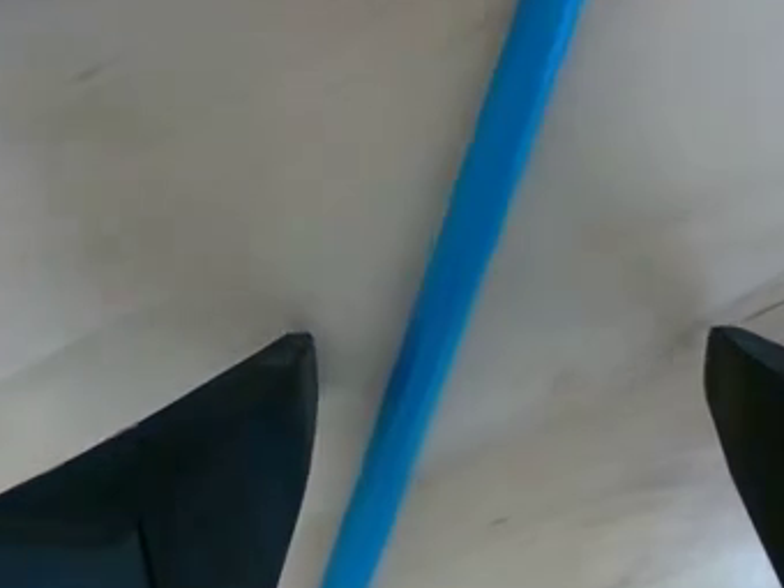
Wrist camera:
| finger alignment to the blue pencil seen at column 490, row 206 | left by 0.4 centimeters, up by 2.6 centimeters |
